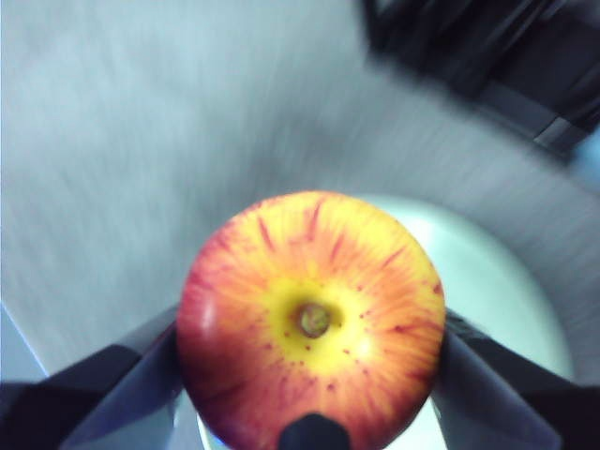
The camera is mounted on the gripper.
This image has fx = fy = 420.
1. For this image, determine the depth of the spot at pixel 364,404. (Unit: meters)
0.094 meters.
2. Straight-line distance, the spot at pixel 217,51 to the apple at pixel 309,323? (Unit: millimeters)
338 millimeters.
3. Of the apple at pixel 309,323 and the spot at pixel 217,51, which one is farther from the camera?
The spot at pixel 217,51.
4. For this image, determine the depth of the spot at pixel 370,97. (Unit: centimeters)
32.2 centimeters.
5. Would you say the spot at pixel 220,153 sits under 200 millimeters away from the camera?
No.
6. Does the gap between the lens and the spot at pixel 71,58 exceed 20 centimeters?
Yes.
